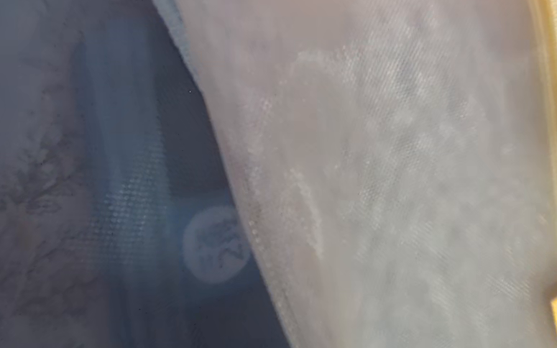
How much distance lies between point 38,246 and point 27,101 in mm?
25

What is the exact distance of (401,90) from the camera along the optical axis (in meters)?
0.110

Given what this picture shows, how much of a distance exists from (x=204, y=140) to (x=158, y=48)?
0.065 feet

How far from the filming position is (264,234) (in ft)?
0.357

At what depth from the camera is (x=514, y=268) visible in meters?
0.130

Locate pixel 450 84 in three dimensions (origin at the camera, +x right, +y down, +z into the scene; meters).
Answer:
(0.043, -0.021, 0.115)

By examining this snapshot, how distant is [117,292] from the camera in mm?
102

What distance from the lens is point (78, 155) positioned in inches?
3.84

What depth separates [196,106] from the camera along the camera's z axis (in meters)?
0.105

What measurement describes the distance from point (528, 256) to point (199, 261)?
0.093 m

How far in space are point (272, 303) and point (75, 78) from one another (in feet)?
0.198

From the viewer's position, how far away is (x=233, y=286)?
4.35 inches

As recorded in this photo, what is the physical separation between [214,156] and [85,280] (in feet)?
0.107

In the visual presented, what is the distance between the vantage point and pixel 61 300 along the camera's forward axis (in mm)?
98

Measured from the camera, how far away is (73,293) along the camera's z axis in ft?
0.325

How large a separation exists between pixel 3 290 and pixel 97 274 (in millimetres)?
15

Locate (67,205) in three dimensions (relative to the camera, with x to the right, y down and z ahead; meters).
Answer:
(-0.038, 0.005, 0.097)

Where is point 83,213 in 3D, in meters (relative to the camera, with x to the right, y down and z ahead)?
(-0.036, 0.007, 0.099)
